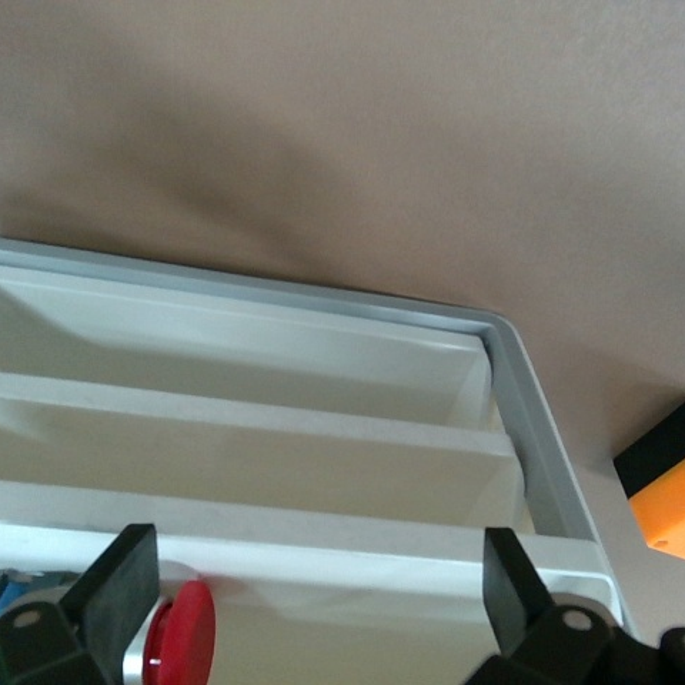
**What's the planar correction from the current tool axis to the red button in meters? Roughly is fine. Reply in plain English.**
To line the gripper up with the red button, it should move 0.04 m to the left and 0.02 m down.

